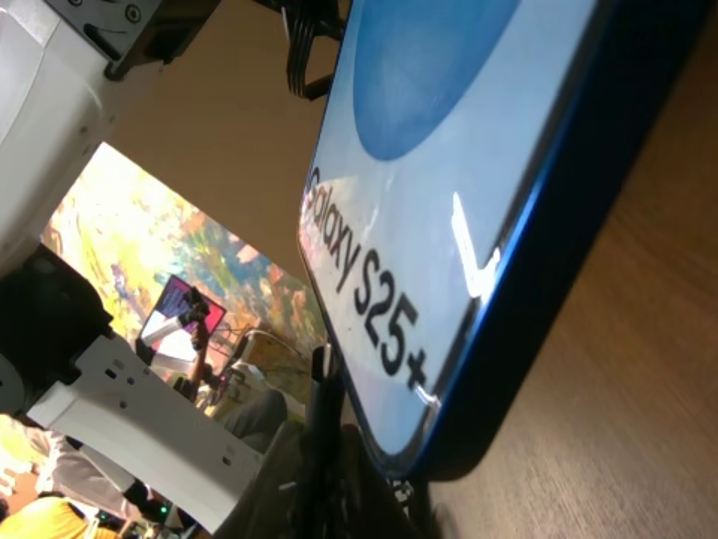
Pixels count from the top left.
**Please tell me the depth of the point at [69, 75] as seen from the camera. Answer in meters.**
0.208 m

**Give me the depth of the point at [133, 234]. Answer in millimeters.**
2491 mm

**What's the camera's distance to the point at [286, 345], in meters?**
2.599 m

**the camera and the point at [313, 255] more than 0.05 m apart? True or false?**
True

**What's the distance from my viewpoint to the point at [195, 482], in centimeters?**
34.2 cm

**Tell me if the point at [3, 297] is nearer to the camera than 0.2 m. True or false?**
False

